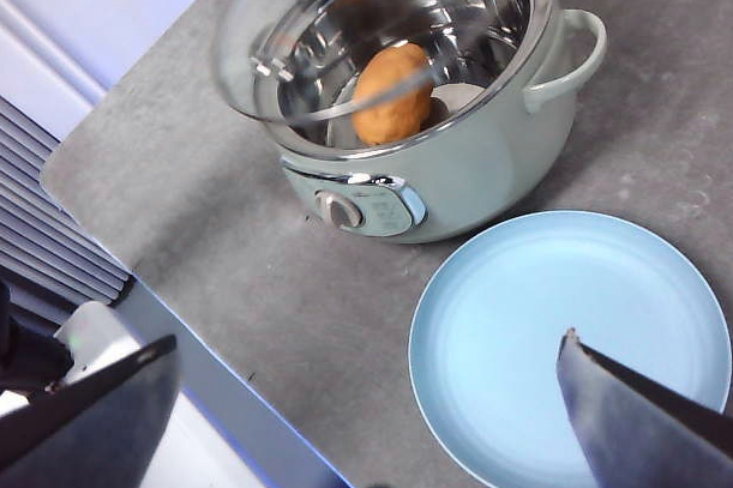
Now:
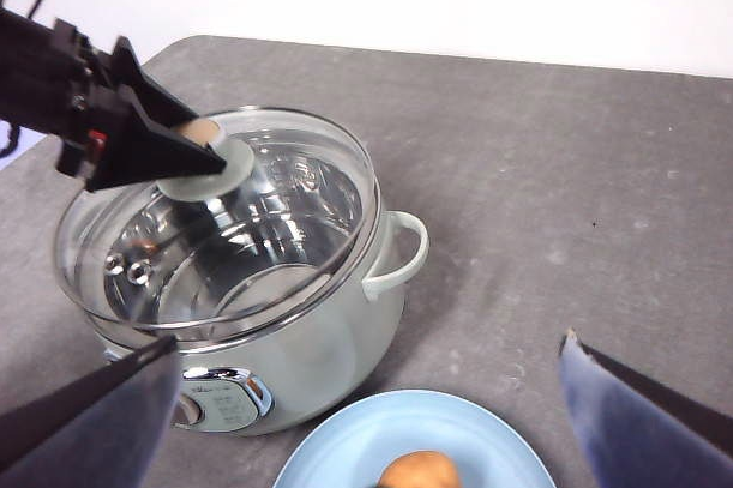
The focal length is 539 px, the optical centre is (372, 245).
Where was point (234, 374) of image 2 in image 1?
[390, 182]
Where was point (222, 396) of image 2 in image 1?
[379, 201]
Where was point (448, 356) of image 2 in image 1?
[619, 181]
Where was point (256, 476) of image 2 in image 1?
[412, 280]
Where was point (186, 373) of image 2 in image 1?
[349, 179]
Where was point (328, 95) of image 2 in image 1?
out of view
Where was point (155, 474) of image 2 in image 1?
[328, 270]
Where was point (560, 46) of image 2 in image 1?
out of view
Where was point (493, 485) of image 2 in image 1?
[651, 308]
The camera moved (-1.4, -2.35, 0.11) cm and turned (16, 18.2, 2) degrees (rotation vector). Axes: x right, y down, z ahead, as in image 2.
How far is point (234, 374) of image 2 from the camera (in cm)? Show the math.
Same point in image 1: (390, 182)
Lens distortion: small
Without the rotation = (390, 182) rotated by (-16, -18.2, -2) degrees = (213, 338)
Shift in y = 338 − 374 = -36 px
Pixels from centre = 338 − 245 = 93 px
Depth = (focal length × move down − pixels from centre × move ahead) ÷ shift = (539 × (-2.35) − 93 × 0.11) ÷ (-36) = (-1266.65 − 10.23) ÷ (-36) = -1276.88 ÷ (-36) = 35.5 cm
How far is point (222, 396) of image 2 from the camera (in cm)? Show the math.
Same point in image 1: (379, 201)
Lens distortion: small
Without the rotation = (379, 201) rotated by (-16, -18.2, -2) degrees = (201, 359)
Shift in y = 359 − 396 = -37 px
Pixels from centre = 359 − 245 = 114 px
Depth = (focal length × move down − pixels from centre × move ahead) ÷ shift = (539 × (-2.35) − 114 × 0.11) ÷ (-37) = (-1266.65 − 12.54) ÷ (-37) = -1279.19 ÷ (-37) = 34.6 cm
